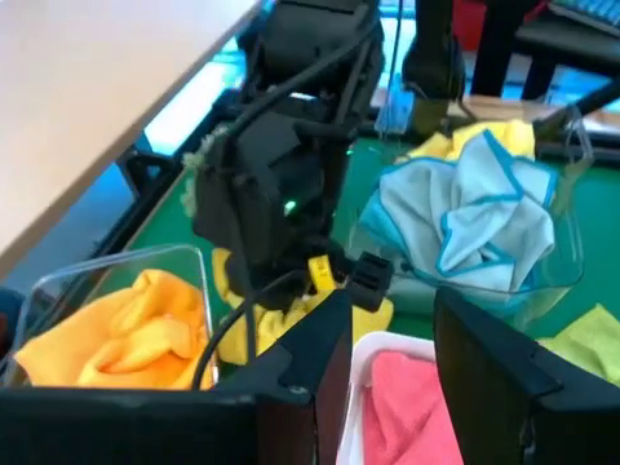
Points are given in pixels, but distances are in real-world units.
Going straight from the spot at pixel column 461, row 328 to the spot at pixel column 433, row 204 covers 36.8 cm.
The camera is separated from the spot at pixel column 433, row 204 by 43.1 cm.
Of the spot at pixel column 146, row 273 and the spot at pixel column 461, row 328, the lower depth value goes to the spot at pixel column 461, row 328.
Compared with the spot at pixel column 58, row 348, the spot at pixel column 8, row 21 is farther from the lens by 75.8 cm.
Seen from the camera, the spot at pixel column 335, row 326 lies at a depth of 8.2 cm.
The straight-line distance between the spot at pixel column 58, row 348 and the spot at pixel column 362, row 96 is 29.9 cm.
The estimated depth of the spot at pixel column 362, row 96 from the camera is 25.4 cm.
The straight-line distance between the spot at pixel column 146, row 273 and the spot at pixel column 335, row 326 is 37.1 cm.
